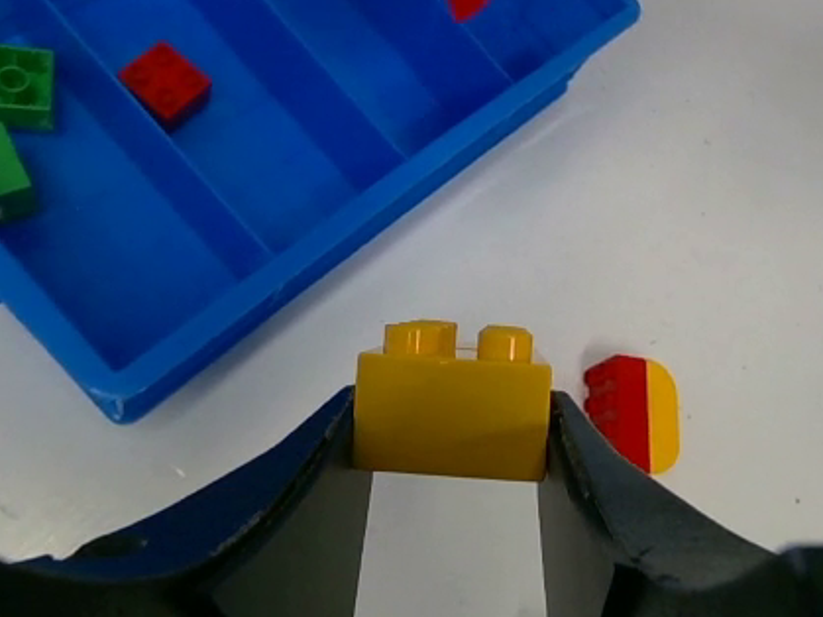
[request] Would a finger opening of 20 millimetres be too small for the yellow brick at pixel 446,403? Reply YES or NO.
[reply] YES.
[request] The yellow brick at pixel 446,403 is fixed. To meet it, should the red brick at pixel 165,79 go farther from the camera or closer to the camera? Reply with one of those two words.
[reply] Closer.
[request] To bring the yellow brick at pixel 446,403 to the red brick at pixel 165,79, is the motion to the right or to the left in the image?
[reply] Left.
[request] Compared with the yellow brick at pixel 446,403, is the red brick at pixel 165,79 down or up in the picture?
[reply] Up.
